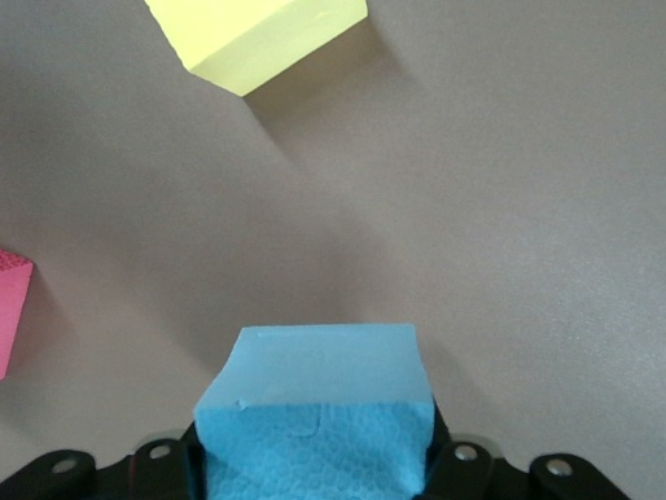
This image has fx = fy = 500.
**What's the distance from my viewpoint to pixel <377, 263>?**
Looks like 21.6 centimetres.

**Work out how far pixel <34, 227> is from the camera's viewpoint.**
Maybe 23.3 centimetres.

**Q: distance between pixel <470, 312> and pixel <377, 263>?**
4.5 centimetres or so.

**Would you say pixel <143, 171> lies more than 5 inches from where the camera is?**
Yes

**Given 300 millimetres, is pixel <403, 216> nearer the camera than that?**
Yes

